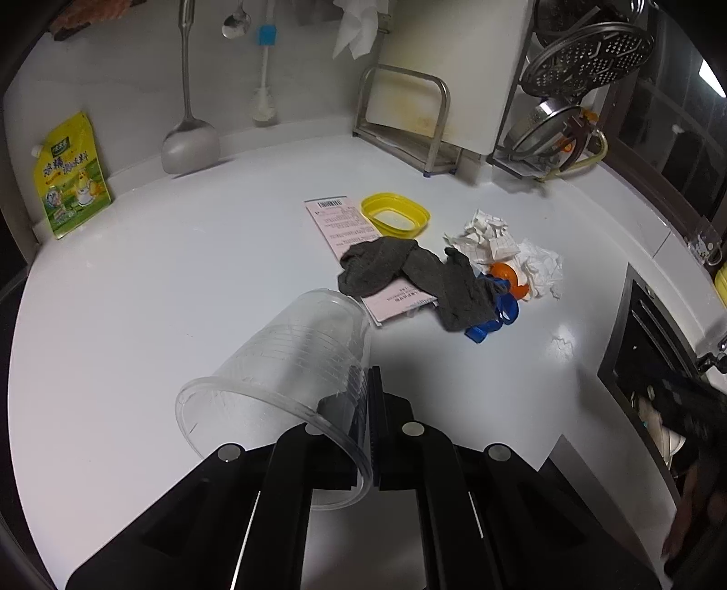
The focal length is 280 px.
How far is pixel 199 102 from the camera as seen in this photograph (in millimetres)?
295

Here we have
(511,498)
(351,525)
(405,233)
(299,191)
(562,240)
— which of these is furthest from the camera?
(562,240)

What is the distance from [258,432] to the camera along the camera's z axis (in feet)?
0.446

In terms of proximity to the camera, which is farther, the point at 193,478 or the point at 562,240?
the point at 562,240

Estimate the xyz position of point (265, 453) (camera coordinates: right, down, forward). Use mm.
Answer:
(-30, 46, 74)

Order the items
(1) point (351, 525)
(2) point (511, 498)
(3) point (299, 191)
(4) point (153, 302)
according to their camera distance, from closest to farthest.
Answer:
(2) point (511, 498) < (1) point (351, 525) < (4) point (153, 302) < (3) point (299, 191)

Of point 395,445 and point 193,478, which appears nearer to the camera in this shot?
point 193,478

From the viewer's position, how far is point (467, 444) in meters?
0.165

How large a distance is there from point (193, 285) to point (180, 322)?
4.1cm

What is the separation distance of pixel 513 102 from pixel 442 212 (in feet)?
0.861

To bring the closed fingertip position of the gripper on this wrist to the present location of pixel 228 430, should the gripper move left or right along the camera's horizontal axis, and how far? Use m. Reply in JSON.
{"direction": "left", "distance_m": 0.075}

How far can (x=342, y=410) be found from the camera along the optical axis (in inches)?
3.56

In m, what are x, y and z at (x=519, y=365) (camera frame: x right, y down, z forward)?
(0.135, 0.054, 0.212)

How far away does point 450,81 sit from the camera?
0.983 ft

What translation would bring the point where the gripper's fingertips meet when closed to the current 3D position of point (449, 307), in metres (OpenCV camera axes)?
(0.066, -0.032, 0.076)

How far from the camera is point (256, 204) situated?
305mm

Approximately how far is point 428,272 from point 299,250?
0.415ft

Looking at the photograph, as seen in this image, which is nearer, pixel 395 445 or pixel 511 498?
pixel 511 498

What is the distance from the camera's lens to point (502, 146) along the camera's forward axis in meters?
0.390

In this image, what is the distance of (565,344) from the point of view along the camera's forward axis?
233 millimetres

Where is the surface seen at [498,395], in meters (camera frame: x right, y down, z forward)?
(0.106, 0.072, 0.192)

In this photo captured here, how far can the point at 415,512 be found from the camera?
13.3 cm

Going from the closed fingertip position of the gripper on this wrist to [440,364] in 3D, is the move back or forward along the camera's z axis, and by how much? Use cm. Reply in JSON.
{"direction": "forward", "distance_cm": 7.3}

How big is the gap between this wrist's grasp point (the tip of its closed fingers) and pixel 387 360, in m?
0.072

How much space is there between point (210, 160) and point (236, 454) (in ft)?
1.454

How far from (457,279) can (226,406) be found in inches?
7.39

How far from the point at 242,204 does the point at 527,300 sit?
0.346 meters
